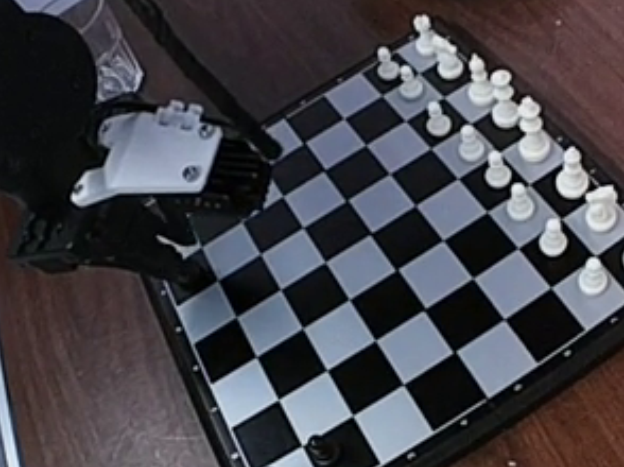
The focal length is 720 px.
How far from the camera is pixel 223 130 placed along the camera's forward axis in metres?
0.35

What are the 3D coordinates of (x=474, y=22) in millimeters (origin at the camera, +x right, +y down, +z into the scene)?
(126, -162, 531)

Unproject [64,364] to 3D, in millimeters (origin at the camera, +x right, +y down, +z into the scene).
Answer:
(-171, 91, 474)

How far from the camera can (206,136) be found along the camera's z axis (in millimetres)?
339

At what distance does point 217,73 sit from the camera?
591 mm

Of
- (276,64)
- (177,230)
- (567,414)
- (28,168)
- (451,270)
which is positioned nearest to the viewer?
(28,168)

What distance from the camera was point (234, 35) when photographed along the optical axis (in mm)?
614

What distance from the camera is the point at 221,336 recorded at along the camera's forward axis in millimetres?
427

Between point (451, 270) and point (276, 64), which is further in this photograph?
point (276, 64)

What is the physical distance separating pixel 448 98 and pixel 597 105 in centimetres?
10.2

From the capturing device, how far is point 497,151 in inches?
17.28

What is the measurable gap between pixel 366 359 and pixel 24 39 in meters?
0.24

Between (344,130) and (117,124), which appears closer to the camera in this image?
(117,124)

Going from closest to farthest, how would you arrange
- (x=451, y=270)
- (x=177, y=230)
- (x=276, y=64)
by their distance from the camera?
(x=451, y=270)
(x=177, y=230)
(x=276, y=64)

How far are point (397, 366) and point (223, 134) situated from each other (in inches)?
6.04

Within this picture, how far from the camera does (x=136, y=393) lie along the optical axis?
442mm

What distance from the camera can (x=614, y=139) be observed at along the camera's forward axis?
436mm

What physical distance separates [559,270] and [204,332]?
0.21 metres

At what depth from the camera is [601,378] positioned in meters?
0.36

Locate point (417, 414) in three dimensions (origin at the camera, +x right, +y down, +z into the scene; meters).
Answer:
(0.055, 0.094, 0.365)

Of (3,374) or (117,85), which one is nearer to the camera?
(3,374)

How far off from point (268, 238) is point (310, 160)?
0.06 m

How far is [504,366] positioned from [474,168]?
0.428ft
